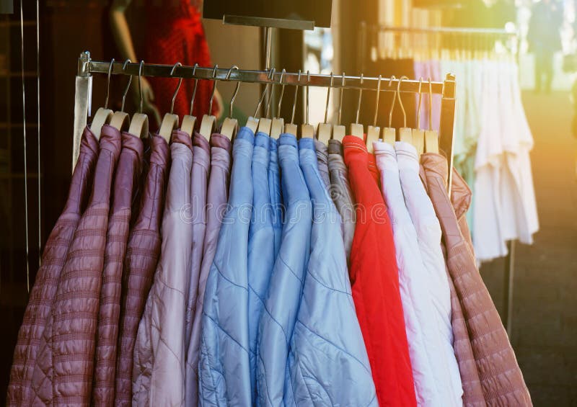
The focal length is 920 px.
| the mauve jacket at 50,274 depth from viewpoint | 1.87 m |
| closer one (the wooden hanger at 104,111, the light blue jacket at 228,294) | The light blue jacket |
